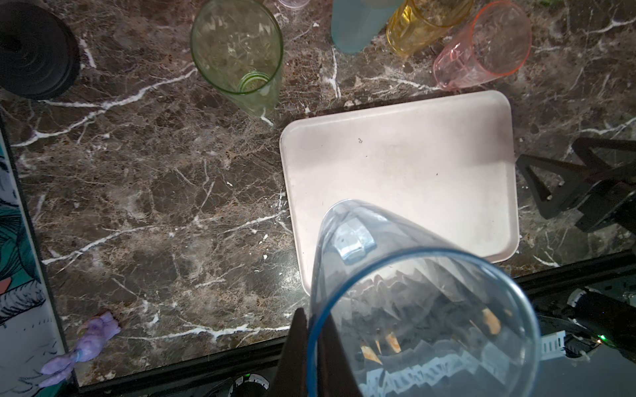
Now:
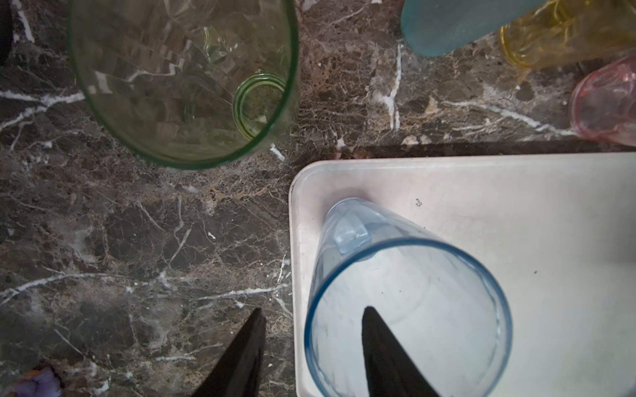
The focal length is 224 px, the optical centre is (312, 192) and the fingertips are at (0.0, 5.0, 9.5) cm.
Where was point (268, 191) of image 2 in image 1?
[264, 147]
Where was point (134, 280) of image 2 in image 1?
[174, 226]
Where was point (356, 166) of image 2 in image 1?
[319, 121]
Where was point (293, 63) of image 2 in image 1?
[280, 57]
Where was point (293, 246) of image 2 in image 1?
[286, 181]
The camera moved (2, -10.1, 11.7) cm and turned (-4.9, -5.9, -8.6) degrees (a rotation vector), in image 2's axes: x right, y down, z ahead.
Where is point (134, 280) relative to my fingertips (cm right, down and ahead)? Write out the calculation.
In image 1: (174, 226)
Lens distortion: small
Corrected for the turn = (174, 226) rotated by (4.9, 5.9, 8.6) degrees = (203, 187)
Parallax in y = 187 - 280 = -93 px
Pixels from centre = 187 - 192 = -5 px
Depth = (focal length * move down - pixels from centre * move ahead) / parallax = (224 * (-10.1) - (-5) * 11.7) / (-93) = (-2262.4 - (-58.5)) / (-93) = -2203.9 / (-93) = 23.7 cm
Right of the camera ≈ -18.9 cm
Down from the camera ≈ 8.8 cm
Offset = (right, down, depth) - fingertips = (-18.9, 8.8, 23.7) - (0.0, 5.0, 9.5) = (-18.9, 3.8, 14.2) cm
Between the fingers? no
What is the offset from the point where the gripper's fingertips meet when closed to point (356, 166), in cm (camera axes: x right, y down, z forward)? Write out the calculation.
In image 1: (319, 121)
Lens distortion: small, but non-square pixels can throw off triangulation
Estimated depth ≈ 21.3 cm
Right of the camera = (x - centre x) * depth / focal length = (356 - 312) * 21.3 / 224 = 4.2 cm
Down from the camera = (y - centre y) * depth / focal length = (166 - 192) * 21.3 / 224 = -2.5 cm
Offset = (right, down, depth) - fingertips = (4.2, -2.5, 21.3) - (0.0, 5.0, 9.5) = (4.2, -7.5, 11.8) cm
Between the fingers? no
